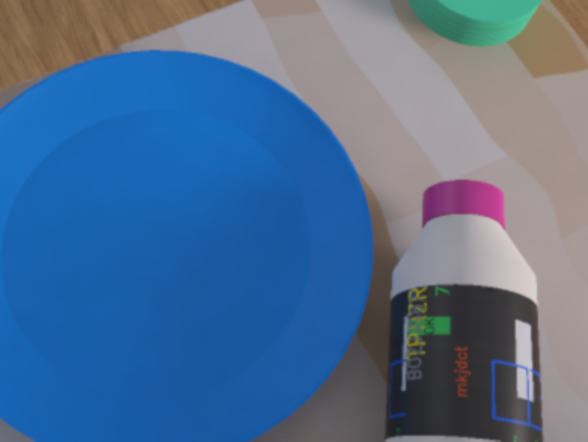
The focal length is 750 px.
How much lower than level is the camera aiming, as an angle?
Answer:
68 deg
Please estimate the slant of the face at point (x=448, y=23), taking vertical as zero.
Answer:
0 deg
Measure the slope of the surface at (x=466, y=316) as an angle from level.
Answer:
15 deg
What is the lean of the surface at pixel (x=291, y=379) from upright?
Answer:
64 deg
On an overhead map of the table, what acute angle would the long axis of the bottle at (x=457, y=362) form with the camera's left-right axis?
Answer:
84 deg
